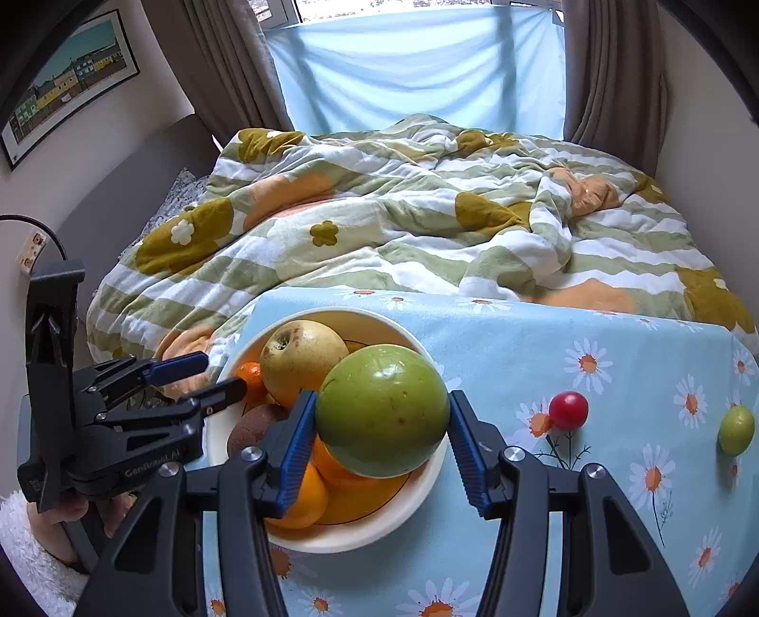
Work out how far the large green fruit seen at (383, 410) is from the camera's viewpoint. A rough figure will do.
10 cm
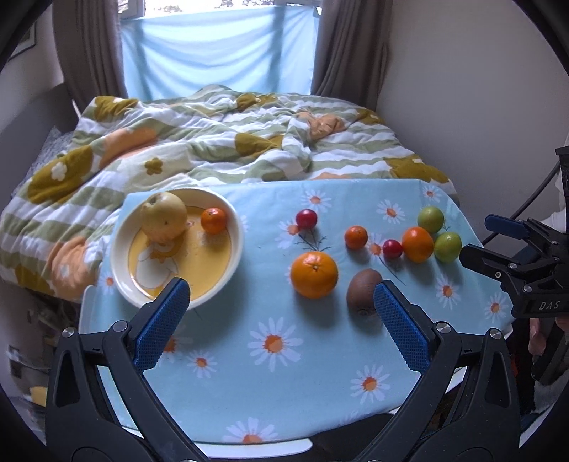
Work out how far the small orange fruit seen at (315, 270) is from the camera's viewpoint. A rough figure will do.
24 cm
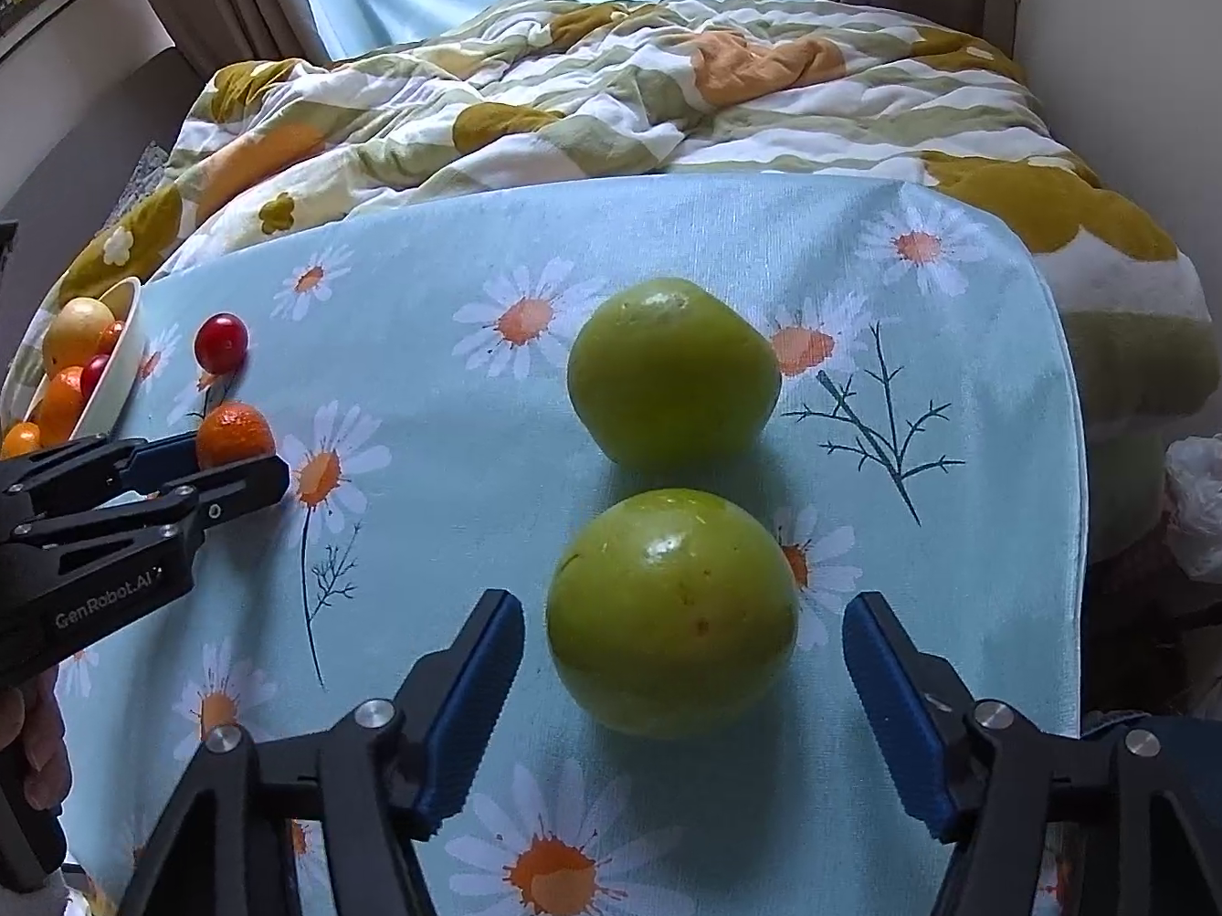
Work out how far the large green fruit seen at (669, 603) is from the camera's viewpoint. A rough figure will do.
9 cm
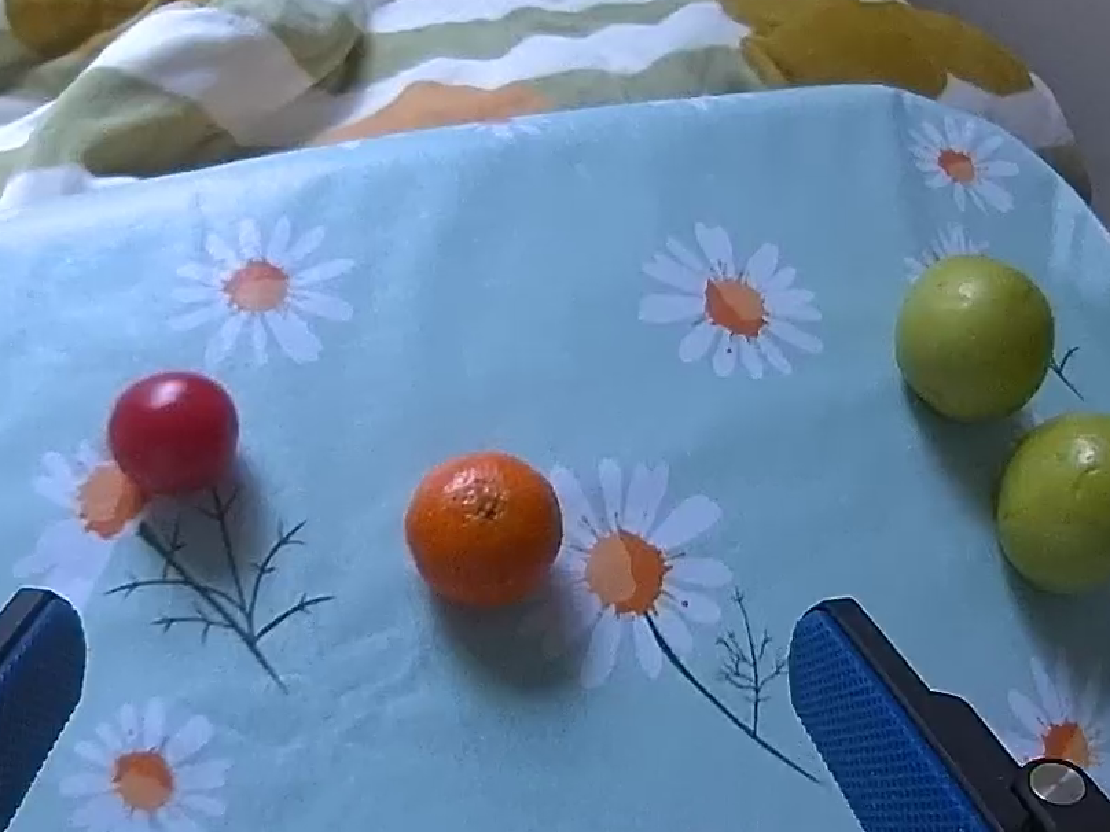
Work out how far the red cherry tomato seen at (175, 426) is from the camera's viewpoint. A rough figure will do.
19 cm
